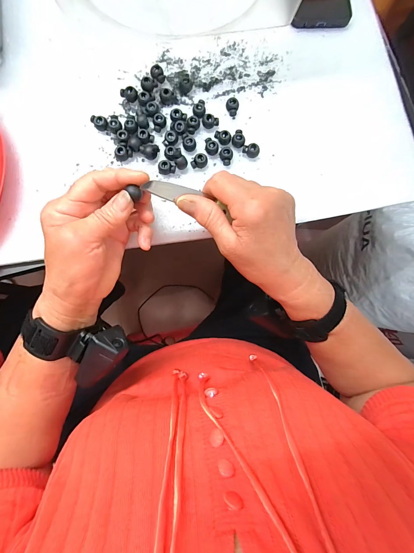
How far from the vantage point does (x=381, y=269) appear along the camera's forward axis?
535 millimetres

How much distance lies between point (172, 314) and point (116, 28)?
84.3 centimetres

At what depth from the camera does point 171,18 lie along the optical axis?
0.32 meters

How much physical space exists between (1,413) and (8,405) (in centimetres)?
1.0

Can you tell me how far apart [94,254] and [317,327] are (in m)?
0.23

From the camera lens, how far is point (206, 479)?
190 mm

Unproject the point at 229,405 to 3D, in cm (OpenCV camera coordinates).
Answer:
(2.1, 11.8, 23.9)

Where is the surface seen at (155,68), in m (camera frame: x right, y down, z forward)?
(-0.060, -0.244, 0.306)

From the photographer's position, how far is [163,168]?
291 millimetres

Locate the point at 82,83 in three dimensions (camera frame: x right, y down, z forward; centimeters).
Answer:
(-14.9, -23.0, 31.2)

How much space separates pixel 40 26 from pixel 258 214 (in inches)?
14.20

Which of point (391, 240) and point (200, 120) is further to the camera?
point (391, 240)

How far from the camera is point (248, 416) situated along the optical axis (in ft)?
0.75

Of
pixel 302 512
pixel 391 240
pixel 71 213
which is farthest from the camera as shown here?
pixel 391 240

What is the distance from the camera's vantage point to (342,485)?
179 millimetres

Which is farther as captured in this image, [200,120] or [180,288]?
[180,288]

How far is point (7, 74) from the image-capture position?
309 millimetres

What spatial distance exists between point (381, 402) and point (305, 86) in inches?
14.63

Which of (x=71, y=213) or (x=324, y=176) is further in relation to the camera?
(x=324, y=176)

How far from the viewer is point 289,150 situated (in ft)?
1.01

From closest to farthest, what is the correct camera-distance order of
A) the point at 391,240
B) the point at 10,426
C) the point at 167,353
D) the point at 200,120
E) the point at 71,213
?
the point at 71,213 < the point at 10,426 < the point at 200,120 < the point at 167,353 < the point at 391,240

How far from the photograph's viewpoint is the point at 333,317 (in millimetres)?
270

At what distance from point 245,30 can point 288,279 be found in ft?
1.05
